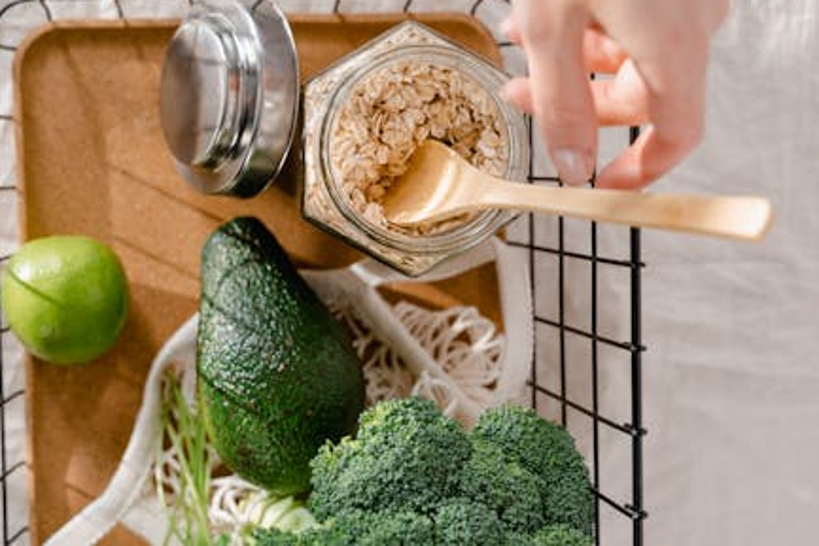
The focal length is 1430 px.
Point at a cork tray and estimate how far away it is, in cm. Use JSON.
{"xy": [148, 223], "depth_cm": 64.9}
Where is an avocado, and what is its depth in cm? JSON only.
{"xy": [269, 361], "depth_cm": 58.3}
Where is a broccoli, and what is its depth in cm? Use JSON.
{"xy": [445, 484], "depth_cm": 54.0}
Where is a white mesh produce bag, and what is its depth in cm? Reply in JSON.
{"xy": [388, 371], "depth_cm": 64.0}
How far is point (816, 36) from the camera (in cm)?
67.9
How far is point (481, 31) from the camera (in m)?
0.654
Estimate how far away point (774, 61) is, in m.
0.679
